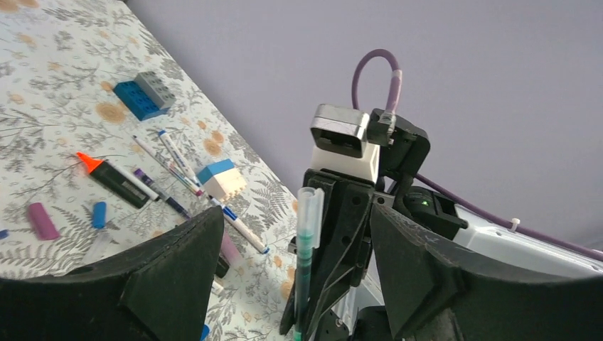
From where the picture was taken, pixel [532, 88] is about 54.3 centimetres away.
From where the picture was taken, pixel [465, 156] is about 62.1 centimetres away.
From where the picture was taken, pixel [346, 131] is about 23.0 centimetres away.
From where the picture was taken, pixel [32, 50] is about 41.6 centimetres away.
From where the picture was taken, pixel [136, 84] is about 50.1 centimetres away.
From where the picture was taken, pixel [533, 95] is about 54.7 centimetres away.
